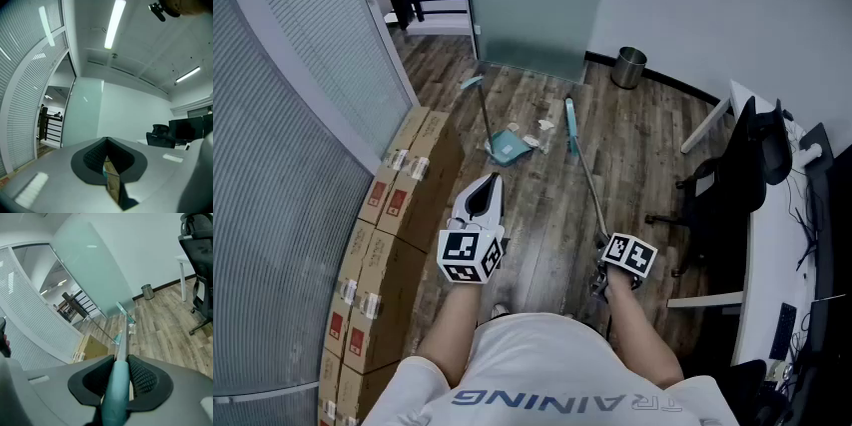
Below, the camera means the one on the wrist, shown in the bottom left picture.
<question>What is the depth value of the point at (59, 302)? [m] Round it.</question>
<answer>About 5.99 m</answer>
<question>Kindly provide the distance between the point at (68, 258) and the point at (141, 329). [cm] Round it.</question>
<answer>About 196 cm</answer>
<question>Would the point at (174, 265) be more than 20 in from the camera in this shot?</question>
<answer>Yes</answer>
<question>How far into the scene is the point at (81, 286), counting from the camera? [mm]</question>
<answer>About 1657 mm</answer>
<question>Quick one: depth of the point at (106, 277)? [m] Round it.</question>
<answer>About 1.36 m</answer>
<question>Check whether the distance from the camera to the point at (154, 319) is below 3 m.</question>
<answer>Yes</answer>
